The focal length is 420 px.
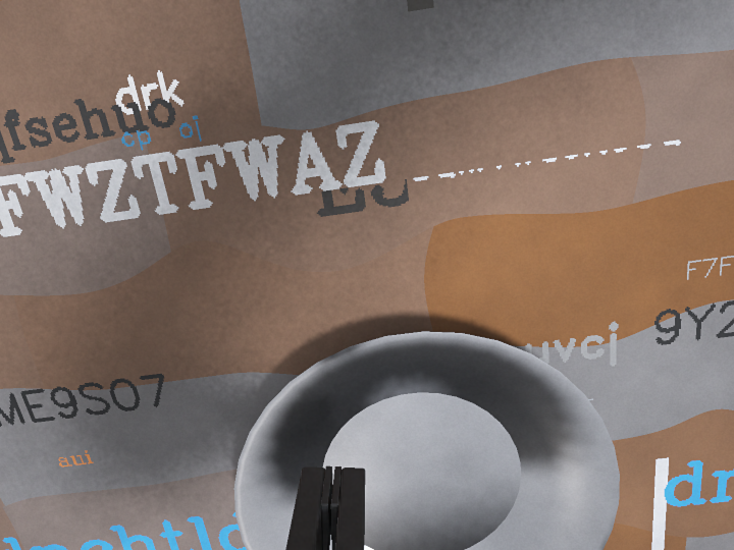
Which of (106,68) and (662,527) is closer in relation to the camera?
(106,68)

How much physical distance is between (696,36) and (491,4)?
7.7 centimetres

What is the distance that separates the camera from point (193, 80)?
6.36 inches

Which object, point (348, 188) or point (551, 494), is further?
point (551, 494)

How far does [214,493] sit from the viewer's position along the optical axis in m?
0.212

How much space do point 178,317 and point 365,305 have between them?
3.27 inches

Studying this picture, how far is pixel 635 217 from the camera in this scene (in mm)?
174

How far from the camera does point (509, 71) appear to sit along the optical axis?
0.160 m

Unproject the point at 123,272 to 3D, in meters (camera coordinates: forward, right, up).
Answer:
(0.182, -0.105, 0.001)

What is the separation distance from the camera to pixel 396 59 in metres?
0.159

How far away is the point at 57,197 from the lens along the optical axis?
0.174 metres

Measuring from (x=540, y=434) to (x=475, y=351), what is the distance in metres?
0.057

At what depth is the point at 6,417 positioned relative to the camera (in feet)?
0.660

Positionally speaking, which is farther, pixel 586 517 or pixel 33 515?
pixel 33 515

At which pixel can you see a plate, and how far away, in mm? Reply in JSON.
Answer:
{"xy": [437, 448], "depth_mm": 200}

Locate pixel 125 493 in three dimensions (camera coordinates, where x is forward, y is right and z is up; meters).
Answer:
(0.213, -0.121, -0.110)

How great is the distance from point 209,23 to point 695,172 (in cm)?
19.8

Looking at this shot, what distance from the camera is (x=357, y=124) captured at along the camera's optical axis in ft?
0.543
